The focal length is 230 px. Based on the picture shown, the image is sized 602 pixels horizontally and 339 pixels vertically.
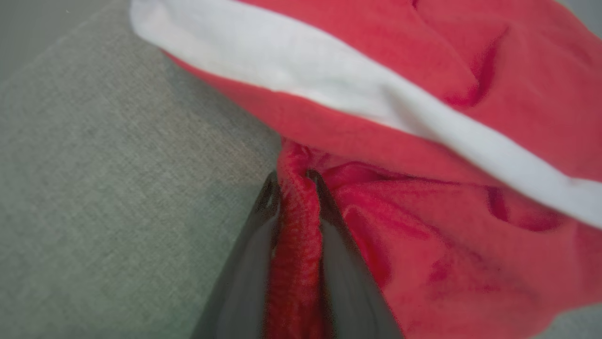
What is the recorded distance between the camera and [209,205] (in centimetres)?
9.3

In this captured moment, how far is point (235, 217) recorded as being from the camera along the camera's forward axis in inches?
3.73

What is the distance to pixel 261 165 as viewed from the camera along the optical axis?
98 millimetres

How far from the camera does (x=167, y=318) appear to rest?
8.9 centimetres

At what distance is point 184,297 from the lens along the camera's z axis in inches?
3.51

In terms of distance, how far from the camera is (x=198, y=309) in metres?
0.091

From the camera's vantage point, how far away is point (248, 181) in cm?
9.7
